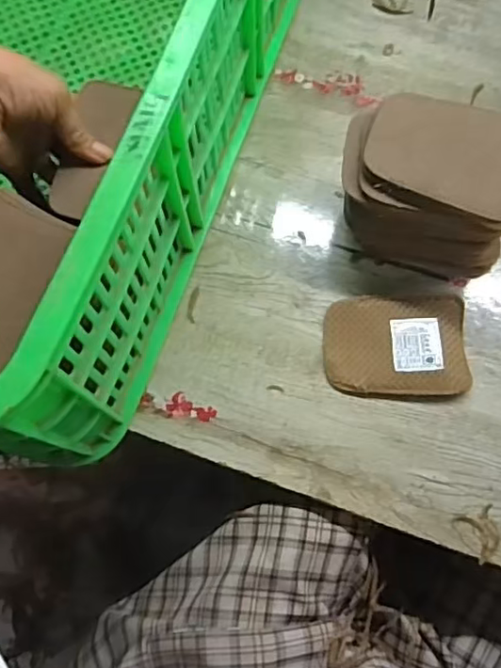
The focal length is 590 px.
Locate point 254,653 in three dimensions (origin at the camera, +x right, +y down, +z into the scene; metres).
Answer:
(0.006, 0.237, 0.416)

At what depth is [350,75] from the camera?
59.3 cm

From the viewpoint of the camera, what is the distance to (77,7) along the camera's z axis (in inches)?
24.54

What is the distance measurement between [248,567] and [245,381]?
149 millimetres

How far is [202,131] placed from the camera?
0.475 metres

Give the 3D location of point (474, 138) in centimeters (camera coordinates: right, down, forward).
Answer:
(17.4, -14.7, 44.7)

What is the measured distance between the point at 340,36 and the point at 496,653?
0.602 meters

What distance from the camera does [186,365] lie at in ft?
1.625

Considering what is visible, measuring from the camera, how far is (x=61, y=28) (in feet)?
2.009

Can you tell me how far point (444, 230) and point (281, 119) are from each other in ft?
0.707

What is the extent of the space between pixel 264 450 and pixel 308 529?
72mm

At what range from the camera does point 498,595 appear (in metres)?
0.482

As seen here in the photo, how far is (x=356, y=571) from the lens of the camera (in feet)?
1.538

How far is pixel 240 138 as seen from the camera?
1.828ft

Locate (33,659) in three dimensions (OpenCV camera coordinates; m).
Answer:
(-0.342, 0.527, 0.936)

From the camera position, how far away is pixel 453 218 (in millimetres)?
439

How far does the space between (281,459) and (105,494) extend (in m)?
0.617

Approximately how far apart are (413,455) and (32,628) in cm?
78.6
